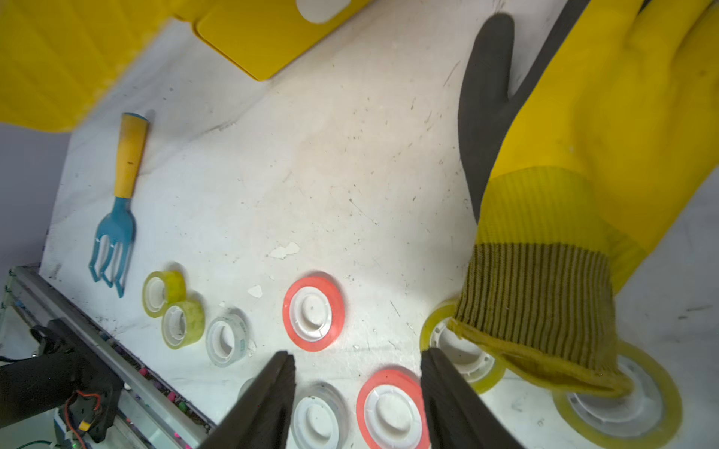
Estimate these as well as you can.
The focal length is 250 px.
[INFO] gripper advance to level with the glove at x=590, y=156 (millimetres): 56
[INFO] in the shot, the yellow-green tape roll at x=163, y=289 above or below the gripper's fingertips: above
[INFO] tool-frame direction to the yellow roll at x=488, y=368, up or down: down
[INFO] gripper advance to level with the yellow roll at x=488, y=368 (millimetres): 30
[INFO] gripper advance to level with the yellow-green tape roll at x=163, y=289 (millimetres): 156
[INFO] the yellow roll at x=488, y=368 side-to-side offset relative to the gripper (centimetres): right 7.4
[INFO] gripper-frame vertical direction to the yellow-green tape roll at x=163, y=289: down
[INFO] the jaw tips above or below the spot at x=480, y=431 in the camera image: above
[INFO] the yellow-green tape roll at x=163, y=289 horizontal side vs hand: left
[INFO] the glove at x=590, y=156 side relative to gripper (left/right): right
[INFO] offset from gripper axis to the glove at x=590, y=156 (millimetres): right 109, up 60
